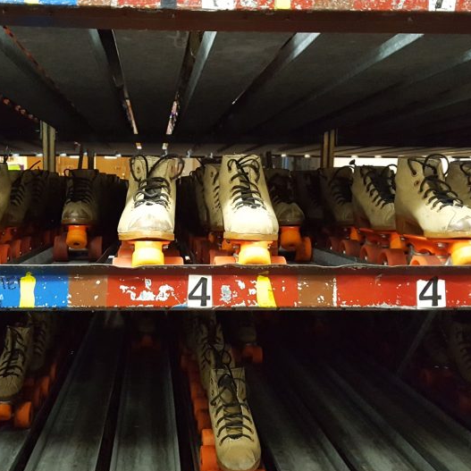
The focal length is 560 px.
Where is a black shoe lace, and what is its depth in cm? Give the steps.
Location: (229, 408)
Edges: (224, 367), (233, 439)
Size in pixels = sqrt((233 - 224)**2 + (439 - 367)**2) = 73 px
Physical size ~ 14.0 cm
Distance from the camera = focal length * physical size / size in pixels = 560 * 14.0 / 73 = 107.4 cm
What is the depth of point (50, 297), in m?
0.78
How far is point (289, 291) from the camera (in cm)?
79.0
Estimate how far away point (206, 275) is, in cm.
78.8
